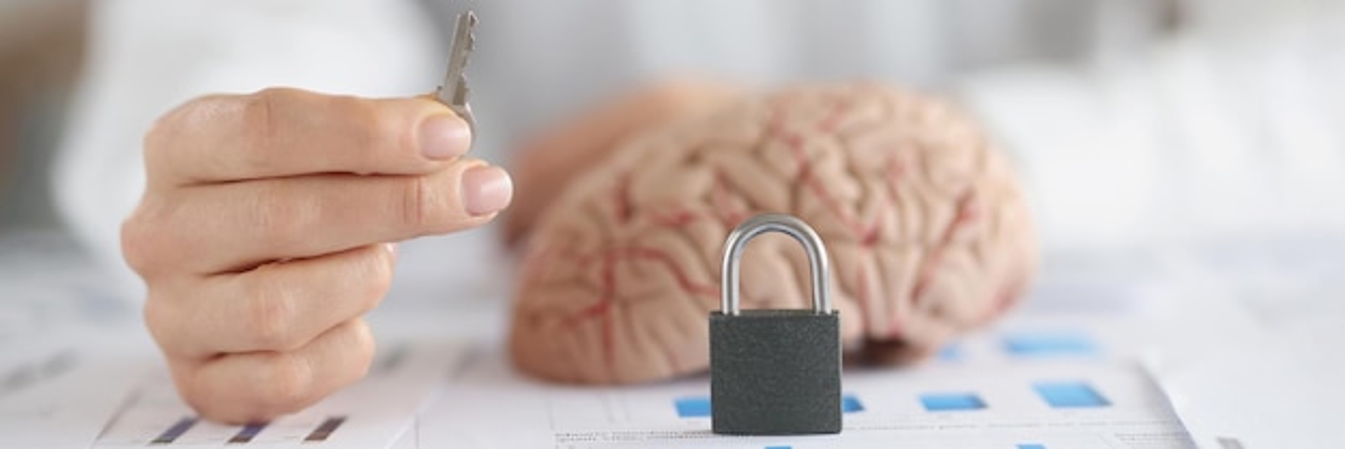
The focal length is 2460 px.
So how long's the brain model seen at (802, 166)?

15.7 cm

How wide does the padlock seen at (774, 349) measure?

3.4 cm

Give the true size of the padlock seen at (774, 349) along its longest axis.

5.7 cm

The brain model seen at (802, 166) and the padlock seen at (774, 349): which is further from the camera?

The brain model

